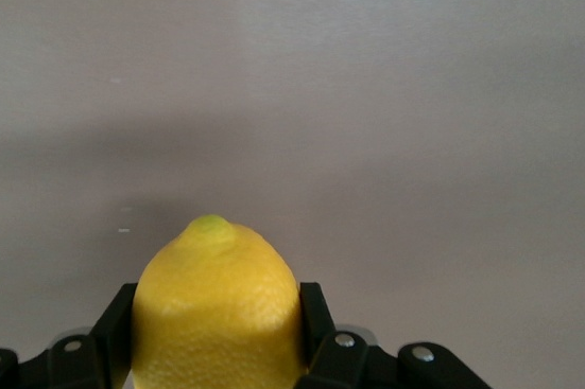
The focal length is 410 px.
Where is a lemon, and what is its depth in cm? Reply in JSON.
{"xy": [218, 313], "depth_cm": 12.1}
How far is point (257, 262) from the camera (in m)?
0.135
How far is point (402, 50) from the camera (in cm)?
25.3
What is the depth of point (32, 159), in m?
0.264
